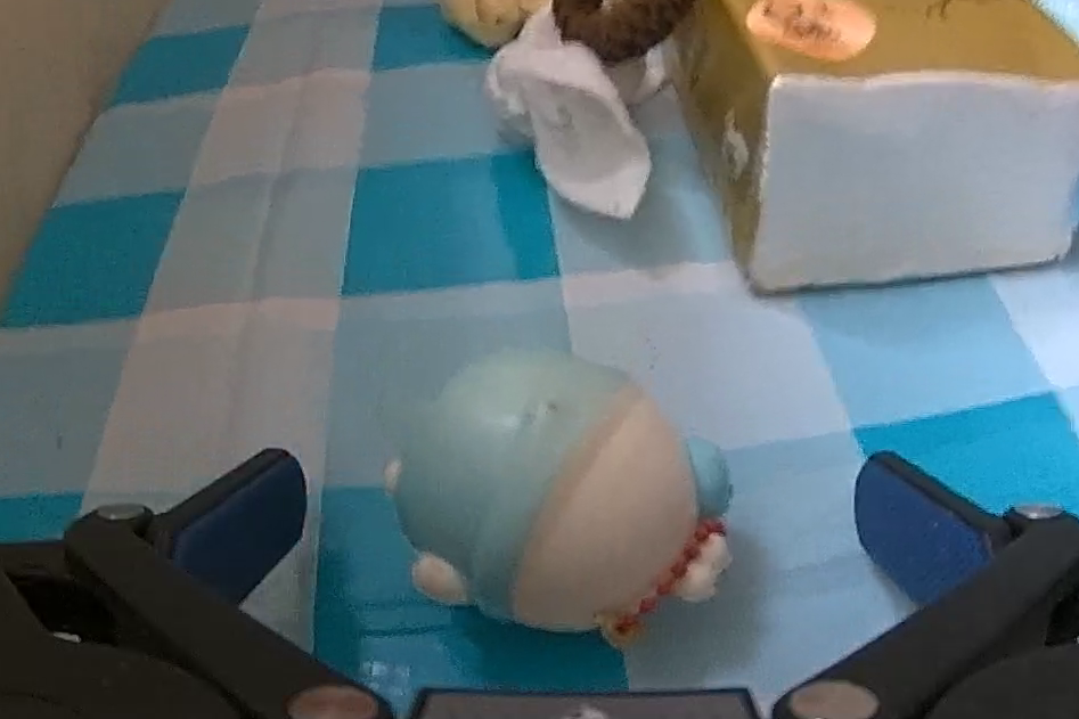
Q1. From this photo, how wide is the plush toy at (550, 501)? A rough figure will do. Tell me briefly.
A1. roughly 54 millimetres

Q2. If you stretched a string from the plush toy at (550, 501) straight to the white rag at (550, 90), how long would it be? A rough figure will do. Tell me briefly.
A2. Around 122 millimetres.

Q3. how far away is the white rag at (550, 90) from the camera in this shot
A rough figure will do. Tell me briefly.
A3. Close to 213 millimetres.

